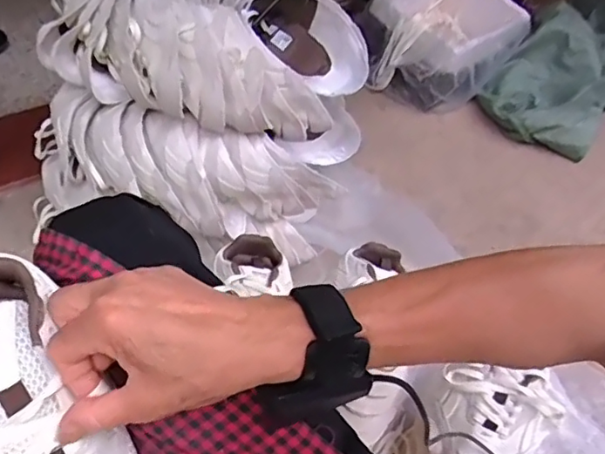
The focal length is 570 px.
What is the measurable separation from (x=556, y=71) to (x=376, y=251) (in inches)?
34.16

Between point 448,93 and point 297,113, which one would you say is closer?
point 297,113

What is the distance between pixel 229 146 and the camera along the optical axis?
31.30 inches

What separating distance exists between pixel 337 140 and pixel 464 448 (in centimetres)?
56.3

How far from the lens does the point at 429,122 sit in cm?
130.2

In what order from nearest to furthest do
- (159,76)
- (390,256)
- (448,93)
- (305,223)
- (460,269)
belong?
(460,269) → (159,76) → (390,256) → (305,223) → (448,93)

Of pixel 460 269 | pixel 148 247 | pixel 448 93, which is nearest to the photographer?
pixel 460 269

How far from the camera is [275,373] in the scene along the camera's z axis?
30.2cm

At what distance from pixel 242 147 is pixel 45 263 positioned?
17.51 inches

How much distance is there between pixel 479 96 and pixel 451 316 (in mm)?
1154

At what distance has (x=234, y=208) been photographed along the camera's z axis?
34.65 inches

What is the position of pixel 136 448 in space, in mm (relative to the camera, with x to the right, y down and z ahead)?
(-113, 151, 370)

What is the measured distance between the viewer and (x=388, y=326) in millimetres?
308

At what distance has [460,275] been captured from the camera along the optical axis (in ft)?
1.073

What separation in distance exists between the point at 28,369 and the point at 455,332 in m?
0.242

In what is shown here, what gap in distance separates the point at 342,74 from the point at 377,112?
0.444m

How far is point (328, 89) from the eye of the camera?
0.873 meters

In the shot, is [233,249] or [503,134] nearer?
[233,249]

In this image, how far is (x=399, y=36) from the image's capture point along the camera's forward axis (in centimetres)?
125.7

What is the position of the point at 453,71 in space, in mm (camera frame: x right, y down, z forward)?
(316, -325, 1251)

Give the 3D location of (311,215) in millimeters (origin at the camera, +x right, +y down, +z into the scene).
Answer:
(15, -19, 1043)

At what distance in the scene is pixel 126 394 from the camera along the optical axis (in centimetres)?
29.9

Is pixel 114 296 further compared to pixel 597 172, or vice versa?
pixel 597 172
